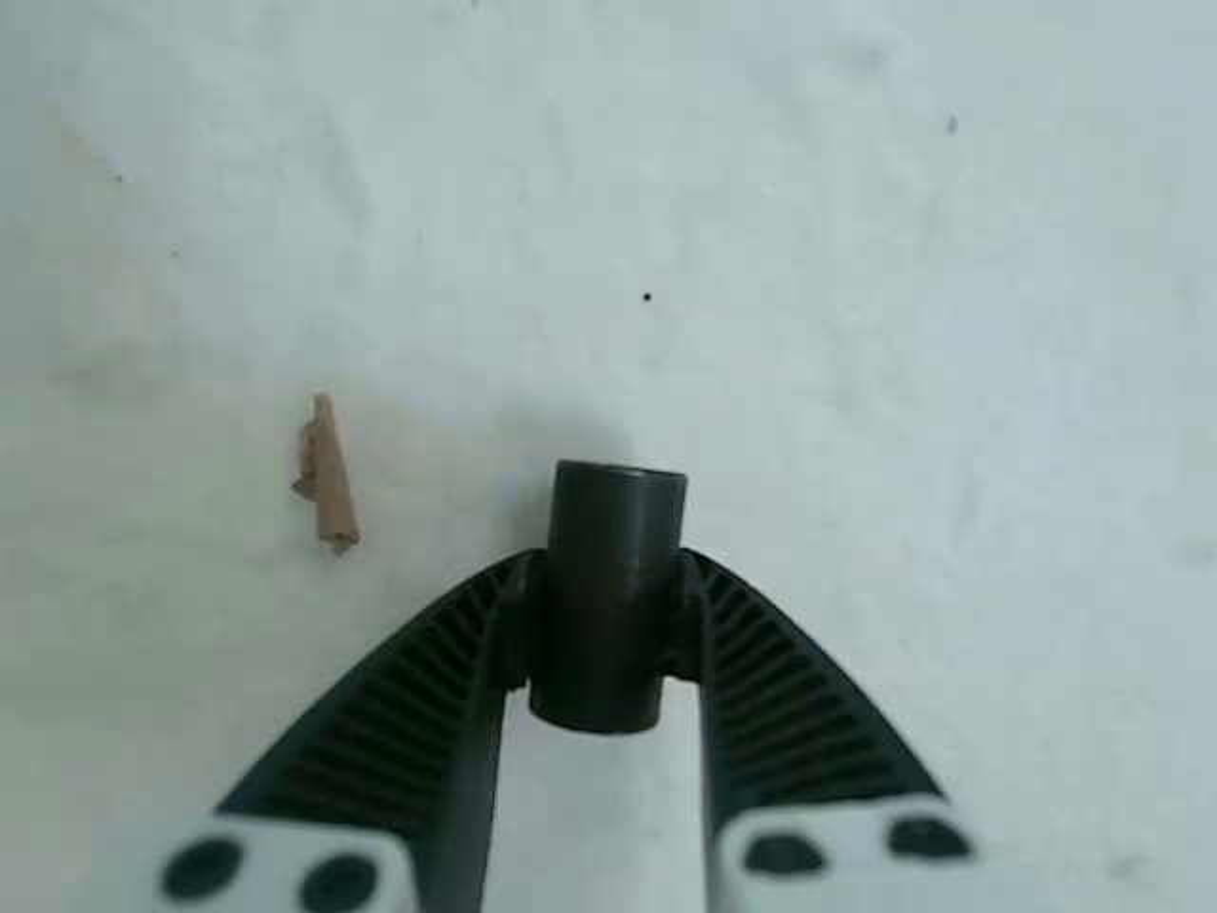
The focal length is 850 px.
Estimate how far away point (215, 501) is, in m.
0.122
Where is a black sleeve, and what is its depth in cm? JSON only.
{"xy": [613, 571], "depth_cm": 11.4}
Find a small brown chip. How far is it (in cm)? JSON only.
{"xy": [326, 476], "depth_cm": 12.1}
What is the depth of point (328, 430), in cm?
12.1
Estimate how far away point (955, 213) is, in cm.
12.6
